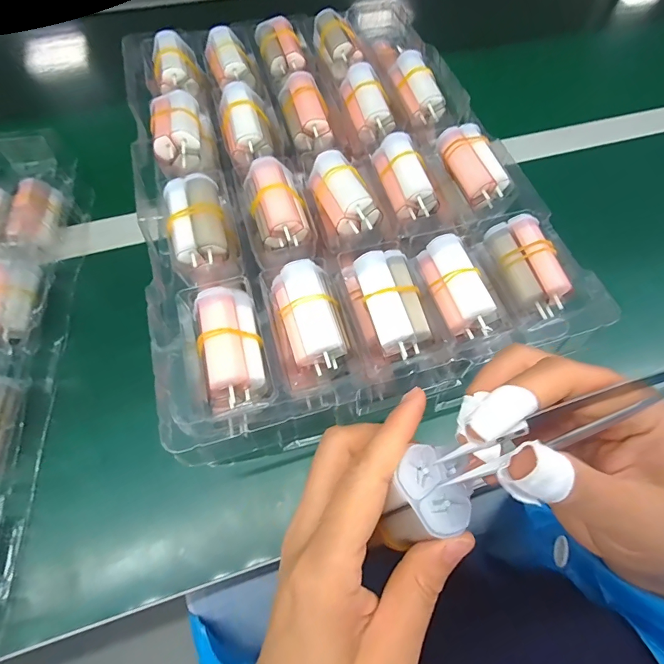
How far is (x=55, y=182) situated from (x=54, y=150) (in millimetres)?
29

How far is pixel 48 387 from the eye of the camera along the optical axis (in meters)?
0.315

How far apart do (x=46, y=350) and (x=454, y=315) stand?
1.047 ft

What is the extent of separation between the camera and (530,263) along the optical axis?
25.3cm

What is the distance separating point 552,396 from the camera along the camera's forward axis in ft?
0.498

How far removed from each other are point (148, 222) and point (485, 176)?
0.242 m

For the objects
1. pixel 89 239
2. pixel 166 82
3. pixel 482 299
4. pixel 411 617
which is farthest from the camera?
pixel 89 239

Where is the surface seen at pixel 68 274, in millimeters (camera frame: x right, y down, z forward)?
(-234, -52, 358)

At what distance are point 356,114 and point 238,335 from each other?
0.222 meters

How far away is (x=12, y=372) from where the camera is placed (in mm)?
293

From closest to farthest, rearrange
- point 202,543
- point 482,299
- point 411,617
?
point 411,617 < point 482,299 < point 202,543

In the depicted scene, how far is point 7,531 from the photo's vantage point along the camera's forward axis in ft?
0.877

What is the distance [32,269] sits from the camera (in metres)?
0.334

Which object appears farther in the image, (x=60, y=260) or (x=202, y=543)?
(x=60, y=260)

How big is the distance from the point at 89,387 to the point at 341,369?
0.734ft

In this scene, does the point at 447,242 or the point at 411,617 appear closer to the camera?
the point at 411,617

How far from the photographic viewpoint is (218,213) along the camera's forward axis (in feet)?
0.902

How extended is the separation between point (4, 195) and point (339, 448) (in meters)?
0.406

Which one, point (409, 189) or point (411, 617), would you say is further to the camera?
point (409, 189)

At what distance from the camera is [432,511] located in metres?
0.154

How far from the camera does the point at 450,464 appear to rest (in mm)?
169

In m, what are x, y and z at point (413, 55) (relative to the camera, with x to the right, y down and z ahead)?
(0.071, -0.241, 0.336)

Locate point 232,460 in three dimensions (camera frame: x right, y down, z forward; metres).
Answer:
(-0.074, 0.095, 0.301)
